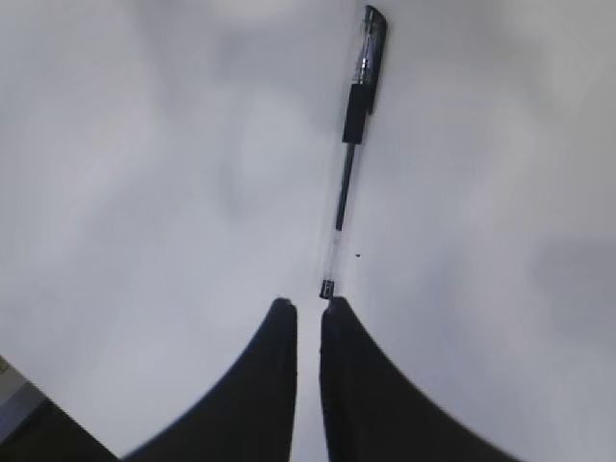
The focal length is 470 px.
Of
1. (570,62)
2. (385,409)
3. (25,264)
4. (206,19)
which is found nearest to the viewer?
(385,409)

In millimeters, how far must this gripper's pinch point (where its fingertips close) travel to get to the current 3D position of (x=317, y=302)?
139

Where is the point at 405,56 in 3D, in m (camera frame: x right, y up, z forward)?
(0.048, 0.079, 0.239)

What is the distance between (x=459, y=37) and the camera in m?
0.235

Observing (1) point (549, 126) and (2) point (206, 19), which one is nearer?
(1) point (549, 126)

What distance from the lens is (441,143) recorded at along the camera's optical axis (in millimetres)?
240

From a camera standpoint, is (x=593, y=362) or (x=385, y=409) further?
(x=593, y=362)

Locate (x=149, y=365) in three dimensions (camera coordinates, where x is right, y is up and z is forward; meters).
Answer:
(-0.094, -0.089, 0.277)

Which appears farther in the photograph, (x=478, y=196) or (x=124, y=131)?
(x=124, y=131)

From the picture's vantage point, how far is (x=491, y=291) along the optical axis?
24.3 centimetres

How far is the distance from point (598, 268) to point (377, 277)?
0.352 ft

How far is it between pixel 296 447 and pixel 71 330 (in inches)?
5.86

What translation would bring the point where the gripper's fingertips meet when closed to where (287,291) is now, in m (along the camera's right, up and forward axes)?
(-0.012, -0.018, 0.139)

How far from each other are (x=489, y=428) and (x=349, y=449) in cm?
22.2

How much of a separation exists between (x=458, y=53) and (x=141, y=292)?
215 mm

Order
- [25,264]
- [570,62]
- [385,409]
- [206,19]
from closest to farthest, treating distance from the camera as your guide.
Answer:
[385,409] < [570,62] < [206,19] < [25,264]

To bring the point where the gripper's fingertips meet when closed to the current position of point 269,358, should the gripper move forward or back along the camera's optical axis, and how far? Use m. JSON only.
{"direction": "back", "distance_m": 0.034}

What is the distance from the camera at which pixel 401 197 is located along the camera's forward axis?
9.66 inches

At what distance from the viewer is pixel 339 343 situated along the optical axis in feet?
0.304

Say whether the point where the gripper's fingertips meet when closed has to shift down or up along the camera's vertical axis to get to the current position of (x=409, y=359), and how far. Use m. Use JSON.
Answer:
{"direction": "down", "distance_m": 0.053}

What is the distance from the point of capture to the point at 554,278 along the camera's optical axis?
0.238 meters

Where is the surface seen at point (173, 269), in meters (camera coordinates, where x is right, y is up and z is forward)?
(-0.078, -0.033, 0.269)

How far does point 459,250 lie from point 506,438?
10.2cm

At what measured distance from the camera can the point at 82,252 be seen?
0.911 feet

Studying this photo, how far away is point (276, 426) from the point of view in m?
0.071

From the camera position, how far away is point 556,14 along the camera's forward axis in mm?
228

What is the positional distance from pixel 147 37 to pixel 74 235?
121mm
